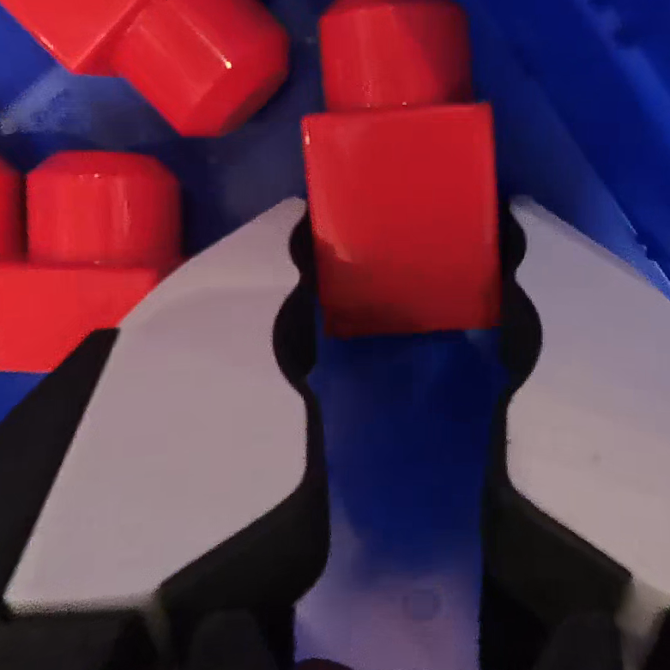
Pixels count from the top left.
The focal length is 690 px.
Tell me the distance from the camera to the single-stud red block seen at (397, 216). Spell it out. One hundred twelve millimetres.
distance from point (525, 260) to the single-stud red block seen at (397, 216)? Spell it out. Twenty-two millimetres.
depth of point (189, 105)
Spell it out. One hundred sixteen millimetres.
